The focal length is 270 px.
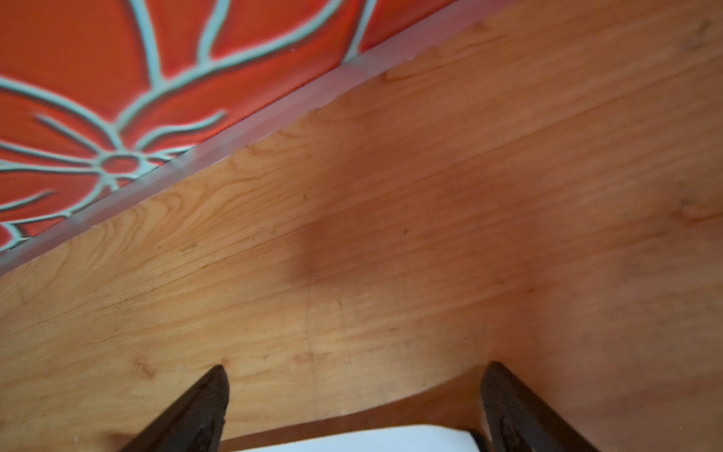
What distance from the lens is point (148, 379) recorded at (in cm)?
15.1

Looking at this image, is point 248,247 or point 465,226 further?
point 248,247

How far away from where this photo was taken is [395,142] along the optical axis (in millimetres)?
116

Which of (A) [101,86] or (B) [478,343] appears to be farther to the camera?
(A) [101,86]

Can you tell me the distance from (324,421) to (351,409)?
0.046ft

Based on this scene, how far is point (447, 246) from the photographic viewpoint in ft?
0.35

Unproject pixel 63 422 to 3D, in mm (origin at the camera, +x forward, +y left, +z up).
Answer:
(172, 189, -117)

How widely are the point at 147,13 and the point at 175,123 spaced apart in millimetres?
63

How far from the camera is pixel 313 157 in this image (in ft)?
0.42

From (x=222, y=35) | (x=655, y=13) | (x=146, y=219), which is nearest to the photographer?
(x=655, y=13)

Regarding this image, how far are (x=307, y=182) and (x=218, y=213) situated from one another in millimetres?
54

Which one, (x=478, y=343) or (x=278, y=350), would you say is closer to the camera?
(x=478, y=343)

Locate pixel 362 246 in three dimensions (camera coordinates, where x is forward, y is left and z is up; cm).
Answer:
(11.8, 0.0, -0.8)

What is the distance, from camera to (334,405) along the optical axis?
0.12m

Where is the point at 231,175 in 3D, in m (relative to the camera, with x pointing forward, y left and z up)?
(0.143, 0.069, 0.025)

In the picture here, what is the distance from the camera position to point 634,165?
0.09m

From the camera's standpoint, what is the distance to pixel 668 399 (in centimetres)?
8.4

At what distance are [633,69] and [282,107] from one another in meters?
0.15

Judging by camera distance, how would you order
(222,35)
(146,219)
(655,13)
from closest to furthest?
1. (655,13)
2. (222,35)
3. (146,219)

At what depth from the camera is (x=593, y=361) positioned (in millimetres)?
90

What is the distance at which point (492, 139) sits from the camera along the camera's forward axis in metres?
0.10

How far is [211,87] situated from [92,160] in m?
0.10

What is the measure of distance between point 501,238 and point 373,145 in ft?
0.20
